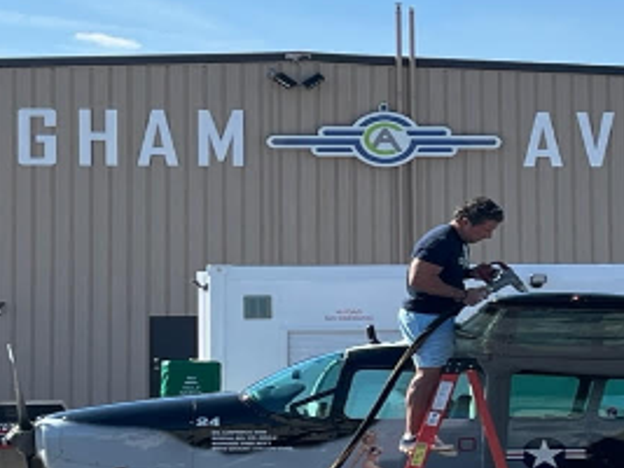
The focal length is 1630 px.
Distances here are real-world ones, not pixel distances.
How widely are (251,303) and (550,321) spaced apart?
8.01 meters

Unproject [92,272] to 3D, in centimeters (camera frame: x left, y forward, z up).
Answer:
(397, 3002, -70)

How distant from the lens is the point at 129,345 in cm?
2997

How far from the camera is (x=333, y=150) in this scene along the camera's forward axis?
98.1 feet

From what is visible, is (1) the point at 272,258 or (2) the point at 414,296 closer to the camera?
(2) the point at 414,296

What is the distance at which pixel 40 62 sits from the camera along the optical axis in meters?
30.1

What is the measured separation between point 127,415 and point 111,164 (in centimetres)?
1851

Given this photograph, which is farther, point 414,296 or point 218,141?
point 218,141

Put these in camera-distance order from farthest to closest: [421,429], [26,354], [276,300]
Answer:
[26,354], [276,300], [421,429]

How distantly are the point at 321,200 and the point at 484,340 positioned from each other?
19177mm

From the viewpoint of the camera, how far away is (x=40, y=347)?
30.0 meters

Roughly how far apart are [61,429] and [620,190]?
1996cm

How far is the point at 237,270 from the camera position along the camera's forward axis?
18534 millimetres

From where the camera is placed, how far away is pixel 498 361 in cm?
1133

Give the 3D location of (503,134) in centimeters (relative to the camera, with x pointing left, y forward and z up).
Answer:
(-354, 2995, 183)

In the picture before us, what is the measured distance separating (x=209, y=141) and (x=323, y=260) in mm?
3036

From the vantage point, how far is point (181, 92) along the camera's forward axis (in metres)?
30.2

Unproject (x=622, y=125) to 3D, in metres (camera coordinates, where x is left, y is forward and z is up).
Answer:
(-5.80, 30.12, 2.03)

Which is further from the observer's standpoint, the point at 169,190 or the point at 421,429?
the point at 169,190

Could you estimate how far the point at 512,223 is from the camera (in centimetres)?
2997

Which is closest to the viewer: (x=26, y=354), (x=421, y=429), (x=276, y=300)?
(x=421, y=429)

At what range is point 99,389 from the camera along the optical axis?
1177 inches

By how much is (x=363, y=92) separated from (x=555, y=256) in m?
4.65
